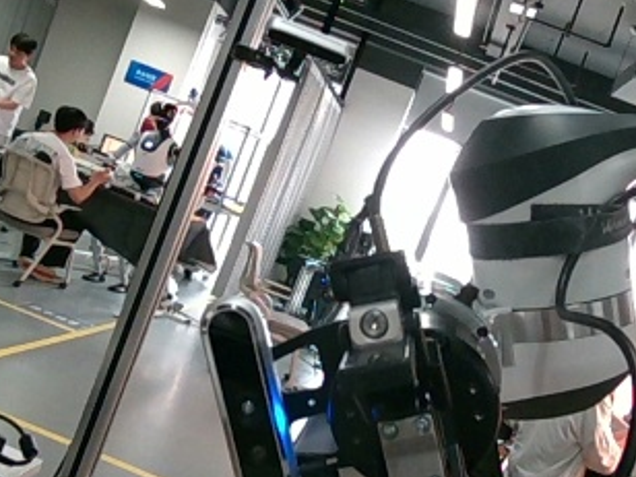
camera range to point [29, 442]: 1216 millimeters
camera-to-point [513, 399] distance: 420 millimeters
farther from camera (point [548, 302] vs point [135, 345]): Point [135, 345]
spatial distance point [372, 341] to point [29, 442]: 1027 millimeters
measured depth of point [372, 341]: 334 millimeters
point [630, 347] z distance from camera: 411 millimeters
camera depth of point [383, 310]: 342 millimeters
